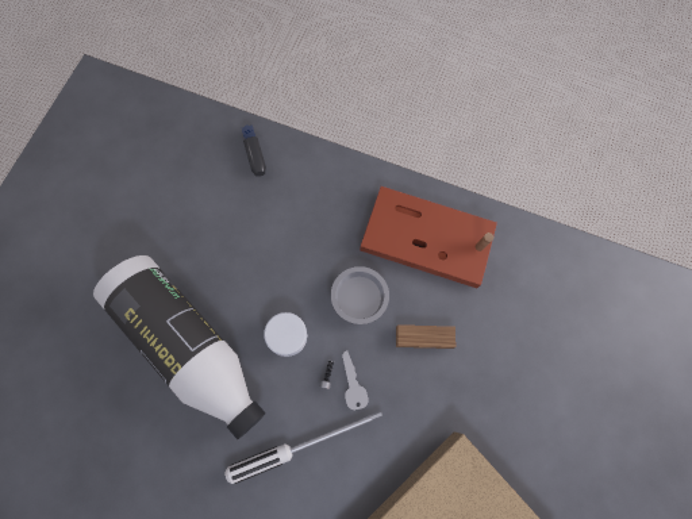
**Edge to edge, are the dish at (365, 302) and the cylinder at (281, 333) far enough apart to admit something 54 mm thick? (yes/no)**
No.

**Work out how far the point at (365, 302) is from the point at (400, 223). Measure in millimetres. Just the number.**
82

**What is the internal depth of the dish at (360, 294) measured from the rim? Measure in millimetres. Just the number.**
12

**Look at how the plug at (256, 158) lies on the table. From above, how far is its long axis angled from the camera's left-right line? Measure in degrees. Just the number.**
73

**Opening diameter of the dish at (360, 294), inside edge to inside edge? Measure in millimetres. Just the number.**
44

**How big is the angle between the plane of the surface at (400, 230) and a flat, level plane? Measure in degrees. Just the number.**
0

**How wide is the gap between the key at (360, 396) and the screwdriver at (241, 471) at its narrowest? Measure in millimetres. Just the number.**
8

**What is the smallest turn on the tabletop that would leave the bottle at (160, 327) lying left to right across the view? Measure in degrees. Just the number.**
46

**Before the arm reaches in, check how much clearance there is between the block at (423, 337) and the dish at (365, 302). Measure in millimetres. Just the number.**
17

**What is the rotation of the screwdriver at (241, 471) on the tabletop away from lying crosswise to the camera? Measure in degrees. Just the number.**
21

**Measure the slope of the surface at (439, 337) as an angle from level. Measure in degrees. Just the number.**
0

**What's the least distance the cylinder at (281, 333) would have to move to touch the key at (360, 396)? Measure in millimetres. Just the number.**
35

